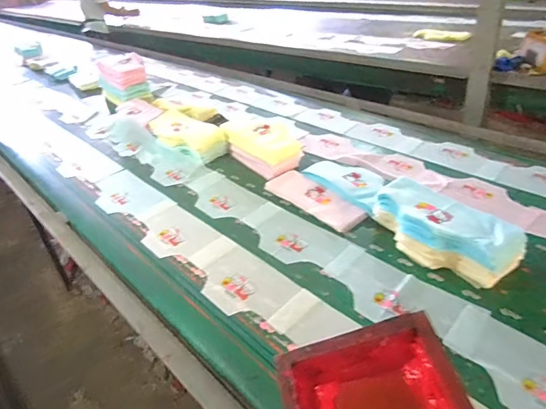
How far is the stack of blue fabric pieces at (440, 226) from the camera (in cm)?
94.8
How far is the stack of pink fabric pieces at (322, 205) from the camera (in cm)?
117.9
